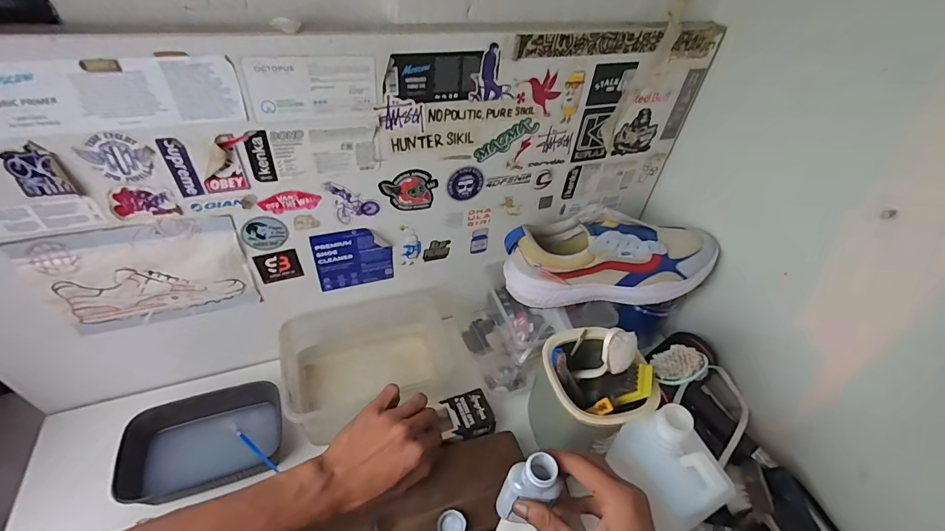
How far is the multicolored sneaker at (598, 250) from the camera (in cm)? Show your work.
Edges: (504, 260), (720, 253)
True size across the line of sight ≈ 30.1 cm
Size in pixels = √((720 - 504)² + (260 - 253)²) = 216 px
Focal length ≈ 410 px
Depth = focal length · true size / size in pixels = 410 · 30.1 / 216 = 57.1 cm
